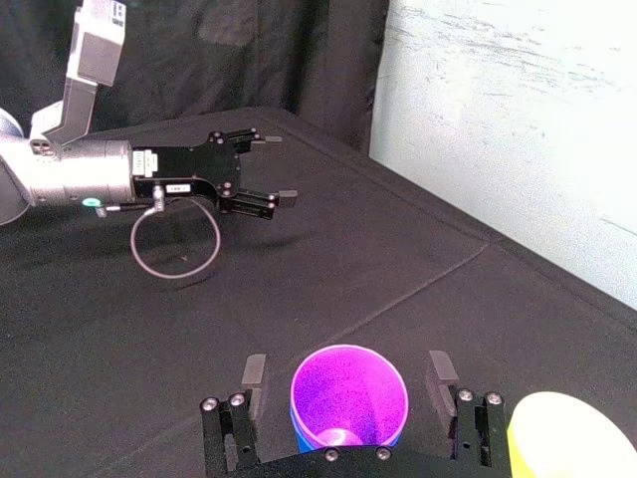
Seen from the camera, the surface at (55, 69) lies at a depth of 0.636 meters.
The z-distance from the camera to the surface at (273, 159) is 0.645 meters.
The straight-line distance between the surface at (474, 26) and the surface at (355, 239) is 0.527 meters.
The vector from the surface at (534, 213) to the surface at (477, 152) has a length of 0.168 meters.
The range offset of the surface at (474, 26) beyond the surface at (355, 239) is 0.241 meters.
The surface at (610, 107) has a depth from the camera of 0.590 meters.
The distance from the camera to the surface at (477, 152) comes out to 0.805 meters.
